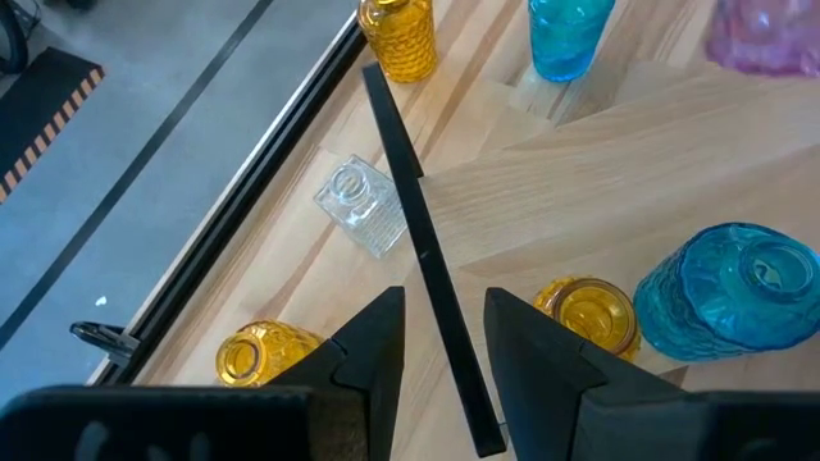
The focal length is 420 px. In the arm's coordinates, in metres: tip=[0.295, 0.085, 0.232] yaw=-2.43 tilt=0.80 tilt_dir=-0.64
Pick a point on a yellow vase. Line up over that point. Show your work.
Yellow vase: pixel (582, 301)
Spot straight below the gripper: (473, 345)
Offset right in the image ~ 0.048 m
Offset up in the image ~ 0.022 m
Image right, in the arm's axes = (cos(yaw), sin(yaw)) = (cos(-2.43), sin(-2.43)) = (-0.757, -0.653)
Image up, in the arm's axes = (-sin(yaw), cos(yaw)) = (0.653, -0.757)
Move = offset right * image right + offset up * image up = 0.048 * (-0.757, -0.653) + 0.022 * (0.653, -0.757) = (-0.022, -0.048) m
New position = tip + move = (0.295, 0.085) + (-0.022, -0.048) = (0.273, 0.037) m
Distance to move = sqrt((-0.022)**2 + (-0.048)**2) = 0.053 m
Lined up to begin with (within 0.02 m)? 0.053 >= 0.02, so no
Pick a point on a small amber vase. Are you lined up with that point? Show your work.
Small amber vase: pixel (393, 19)
Spot straight below the gripper: (473, 345)
Offset right in the image ~ -0.060 m
Offset up in the image ~ 0.304 m
Image right, in the arm's axes = (cos(yaw), sin(yaw)) = (cos(-2.43), sin(-2.43)) = (-0.757, -0.653)
Image up, in the arm's axes = (-sin(yaw), cos(yaw)) = (0.653, -0.757)
Move = offset right * image right + offset up * image up = -0.060 * (-0.757, -0.653) + 0.304 * (0.653, -0.757) = (0.244, -0.191) m
New position = tip + move = (0.295, 0.085) + (0.244, -0.191) = (0.539, -0.106) m
Distance to move = sqrt(0.244**2 + (-0.191)**2) = 0.310 m
Lined up (within 0.02 m)? 0.310 >= 0.02, so no
